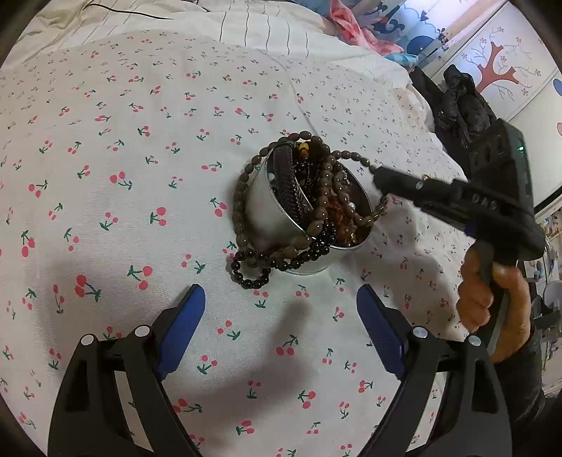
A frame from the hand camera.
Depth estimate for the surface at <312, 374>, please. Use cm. roughly 12.4 cm
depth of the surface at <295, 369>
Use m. roughly 0.121 m
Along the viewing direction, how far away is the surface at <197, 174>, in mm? roughly 156 mm
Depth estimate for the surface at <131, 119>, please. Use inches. roughly 5.5 in
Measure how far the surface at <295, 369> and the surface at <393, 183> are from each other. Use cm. roughly 15.6 cm
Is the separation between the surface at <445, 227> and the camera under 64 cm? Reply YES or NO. YES
